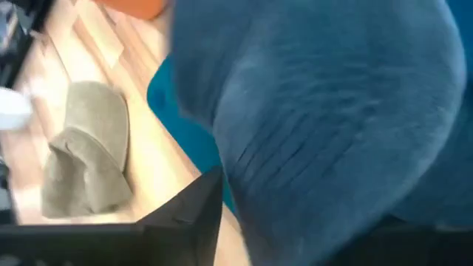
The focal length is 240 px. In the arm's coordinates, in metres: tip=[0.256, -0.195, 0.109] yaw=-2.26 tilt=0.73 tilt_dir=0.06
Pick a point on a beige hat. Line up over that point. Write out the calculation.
Beige hat: at (94, 124)
Where the gripper would land: (317, 172)
Gap right in the image ≈ -0.292 m
Gap up in the image ≈ 0.065 m
Image right, in the arm's axes = (cos(yaw), sin(yaw)) = (cos(-2.26), sin(-2.26)) = (-0.636, -0.772)
Image up, in the arm's axes = (-sin(yaw), cos(yaw)) = (0.772, -0.636)
Move = gap right × image right + gap up × image up = -0.292 × (-0.636, -0.772) + 0.065 × (0.772, -0.636) = (0.236, 0.184) m
Goal = tip + move = (0.256, -0.195) + (0.236, 0.184) = (0.492, -0.011) m
Length of the move = √(0.236² + 0.184²) = 0.299 m
Lined up before moving (within 0.02 m)? 0.299 ≥ 0.02, so no
